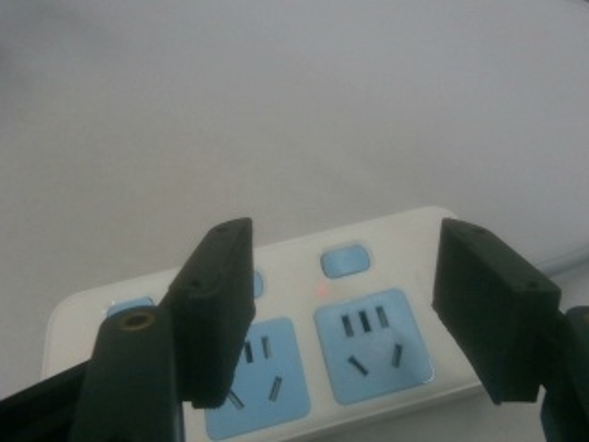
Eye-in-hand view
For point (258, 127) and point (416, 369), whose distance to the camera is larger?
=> point (258, 127)
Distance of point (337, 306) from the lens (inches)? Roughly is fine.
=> 6
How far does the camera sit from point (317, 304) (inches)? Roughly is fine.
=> 6
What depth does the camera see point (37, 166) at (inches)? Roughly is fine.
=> 9
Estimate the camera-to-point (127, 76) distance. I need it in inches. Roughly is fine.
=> 11
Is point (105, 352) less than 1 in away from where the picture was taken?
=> no
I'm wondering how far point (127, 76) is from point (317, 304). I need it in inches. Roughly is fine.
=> 9
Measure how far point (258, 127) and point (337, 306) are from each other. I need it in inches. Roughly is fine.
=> 5
